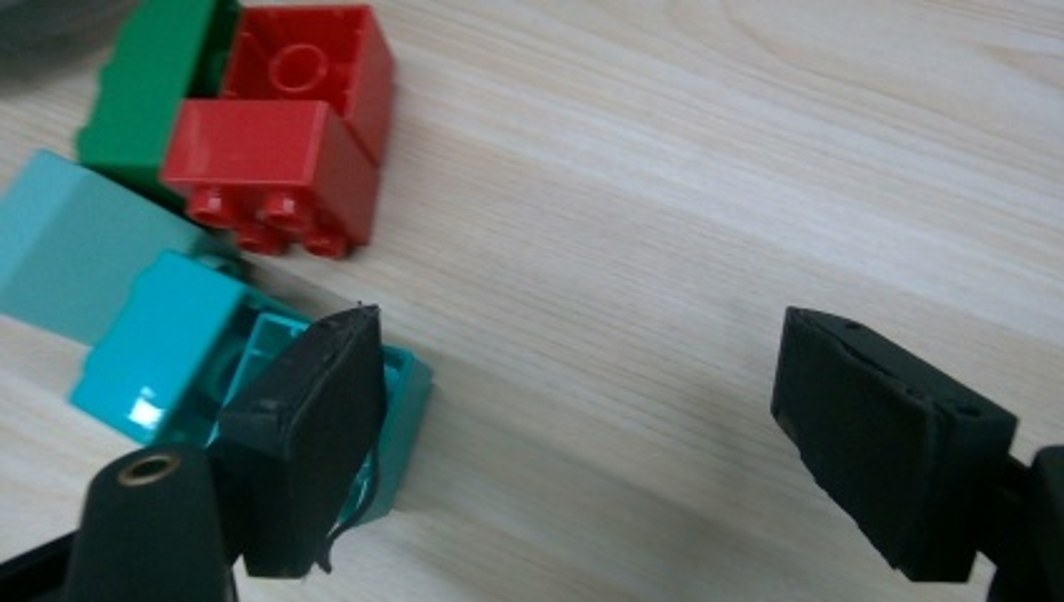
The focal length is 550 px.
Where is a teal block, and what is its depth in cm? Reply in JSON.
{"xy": [84, 232], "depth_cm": 10.7}
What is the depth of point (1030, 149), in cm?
12.6
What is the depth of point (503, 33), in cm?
14.7
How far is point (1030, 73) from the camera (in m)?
0.13
